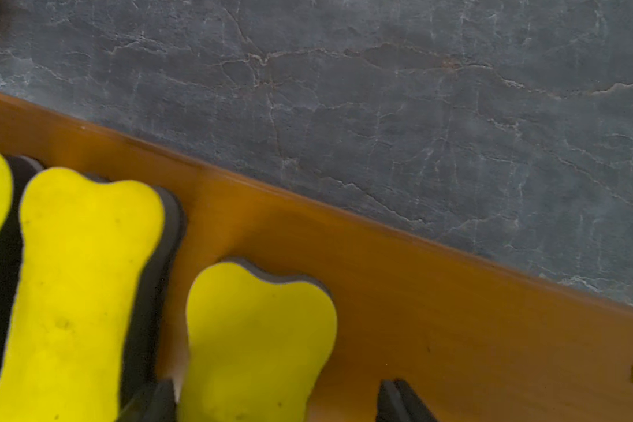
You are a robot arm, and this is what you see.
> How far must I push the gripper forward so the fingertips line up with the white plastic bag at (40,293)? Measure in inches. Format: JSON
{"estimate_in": null}
> Point to any yellow erasers, then give the depth in inches. Format: JSON
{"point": [81, 314], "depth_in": 3.9}
